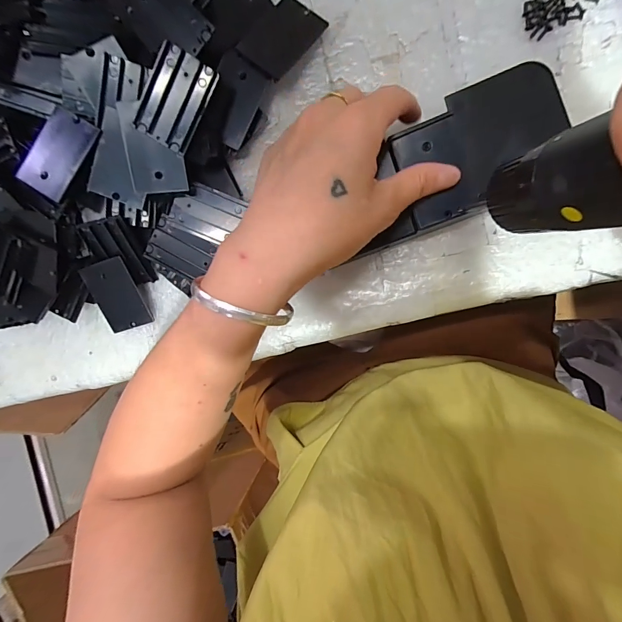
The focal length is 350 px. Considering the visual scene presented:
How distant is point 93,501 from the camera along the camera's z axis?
0.216 meters

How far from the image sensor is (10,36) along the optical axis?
217 mm

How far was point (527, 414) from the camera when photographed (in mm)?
191

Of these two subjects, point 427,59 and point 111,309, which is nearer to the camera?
point 427,59

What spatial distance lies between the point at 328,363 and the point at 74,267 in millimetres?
330

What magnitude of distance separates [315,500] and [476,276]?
17.8 cm

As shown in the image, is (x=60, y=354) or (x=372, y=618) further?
(x=60, y=354)

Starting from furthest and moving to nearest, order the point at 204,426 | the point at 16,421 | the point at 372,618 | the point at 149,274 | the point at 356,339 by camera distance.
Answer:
the point at 16,421 → the point at 356,339 → the point at 149,274 → the point at 204,426 → the point at 372,618

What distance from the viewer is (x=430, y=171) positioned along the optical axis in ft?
0.647

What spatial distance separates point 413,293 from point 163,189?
187 millimetres

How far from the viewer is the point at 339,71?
0.241 meters

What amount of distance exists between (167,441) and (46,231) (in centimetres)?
17.8

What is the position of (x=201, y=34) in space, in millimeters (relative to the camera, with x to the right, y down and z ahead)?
(-67, -170, 215)

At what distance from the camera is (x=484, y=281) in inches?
9.51

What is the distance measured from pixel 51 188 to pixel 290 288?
187 millimetres

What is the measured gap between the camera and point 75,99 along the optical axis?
0.233 m

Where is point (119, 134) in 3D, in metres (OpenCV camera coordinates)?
(-0.123, -0.113, 0.224)

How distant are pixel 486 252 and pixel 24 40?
32.7 cm

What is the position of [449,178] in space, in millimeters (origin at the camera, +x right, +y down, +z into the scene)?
(80, -76, 202)

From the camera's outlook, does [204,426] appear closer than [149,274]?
Yes

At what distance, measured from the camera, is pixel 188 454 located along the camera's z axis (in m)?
0.216

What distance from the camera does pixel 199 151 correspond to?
23.2 centimetres

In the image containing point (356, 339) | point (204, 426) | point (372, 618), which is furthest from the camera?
point (356, 339)
